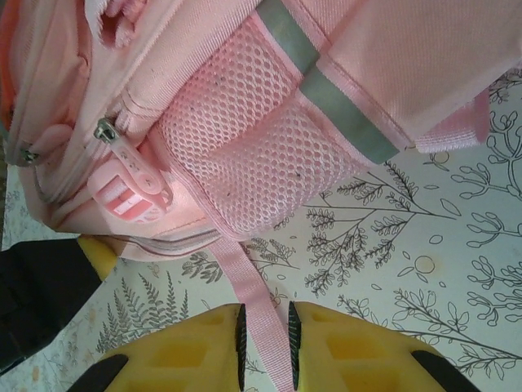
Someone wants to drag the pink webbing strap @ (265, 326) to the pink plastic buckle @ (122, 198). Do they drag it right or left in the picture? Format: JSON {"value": "left"}
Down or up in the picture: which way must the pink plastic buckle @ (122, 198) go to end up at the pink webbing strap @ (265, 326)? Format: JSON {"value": "down"}
